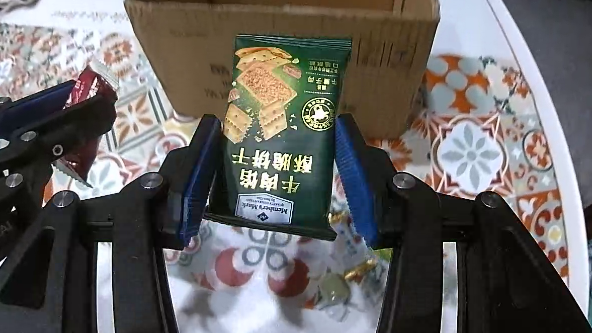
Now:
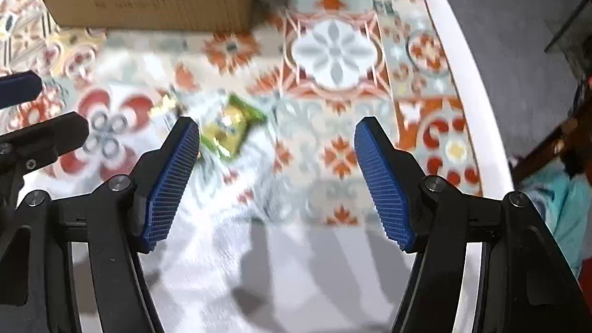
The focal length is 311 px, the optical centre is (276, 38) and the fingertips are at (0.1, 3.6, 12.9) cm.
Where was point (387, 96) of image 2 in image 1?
[511, 195]
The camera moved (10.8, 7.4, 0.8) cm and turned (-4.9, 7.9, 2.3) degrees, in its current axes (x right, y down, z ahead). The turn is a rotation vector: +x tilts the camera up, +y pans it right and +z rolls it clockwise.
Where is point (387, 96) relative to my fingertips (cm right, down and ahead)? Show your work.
Match in image 1: (511, 195)
Lens distortion: too large to triangulate
Estimated depth ≈ 23.6 cm
Right of the camera ≈ 8.9 cm
Down from the camera ≈ 4.7 cm
Offset = (right, down, depth) − fingertips = (8.9, 4.7, 23.6) − (0.1, 3.6, 12.9) = (8.8, 1.1, 10.7) cm
Is that point where the fingertips would close? no
